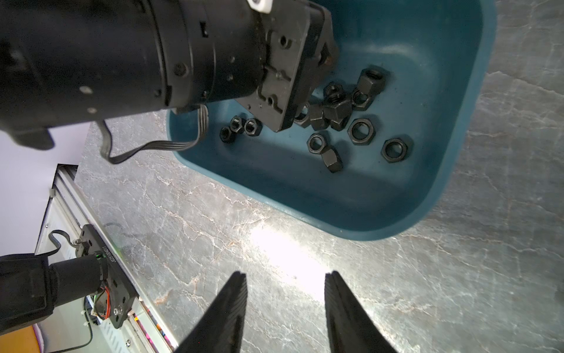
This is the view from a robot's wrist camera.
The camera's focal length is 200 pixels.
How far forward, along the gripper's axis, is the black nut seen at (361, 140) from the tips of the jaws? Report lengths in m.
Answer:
0.103 meters
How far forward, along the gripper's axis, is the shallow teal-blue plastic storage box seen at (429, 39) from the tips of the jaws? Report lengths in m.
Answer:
0.107 meters
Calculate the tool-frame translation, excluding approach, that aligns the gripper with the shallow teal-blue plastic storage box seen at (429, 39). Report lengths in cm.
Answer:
10.6 centimeters to the right, 10.4 centimeters up
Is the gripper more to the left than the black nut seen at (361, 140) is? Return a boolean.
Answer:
true
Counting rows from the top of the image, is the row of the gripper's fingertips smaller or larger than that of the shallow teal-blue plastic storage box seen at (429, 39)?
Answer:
larger
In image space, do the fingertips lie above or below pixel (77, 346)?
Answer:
above
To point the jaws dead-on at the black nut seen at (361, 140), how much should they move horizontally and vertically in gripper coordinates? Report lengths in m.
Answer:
0.067 meters to the right, 0.034 meters up
